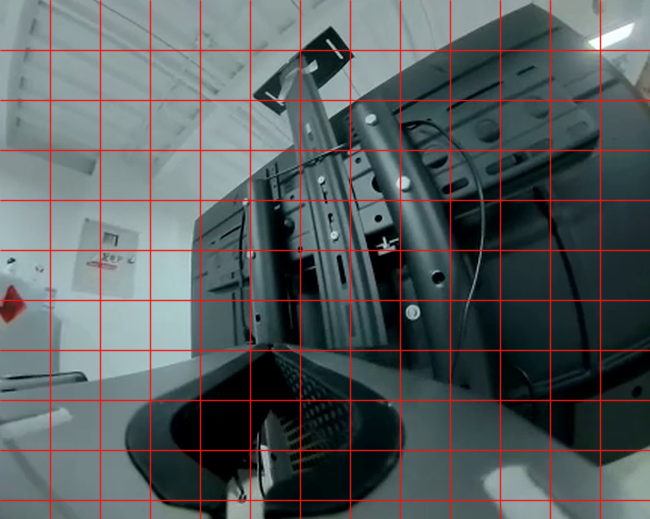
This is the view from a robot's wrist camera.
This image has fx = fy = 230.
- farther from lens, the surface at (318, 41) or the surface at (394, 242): surface at (318, 41)
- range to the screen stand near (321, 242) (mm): 300
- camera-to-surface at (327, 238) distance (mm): 298
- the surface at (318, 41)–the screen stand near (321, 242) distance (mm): 461
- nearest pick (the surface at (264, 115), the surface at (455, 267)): surface at (455, 267)
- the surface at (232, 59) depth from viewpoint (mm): 1079
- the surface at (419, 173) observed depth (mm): 207
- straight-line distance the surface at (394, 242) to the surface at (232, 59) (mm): 1674
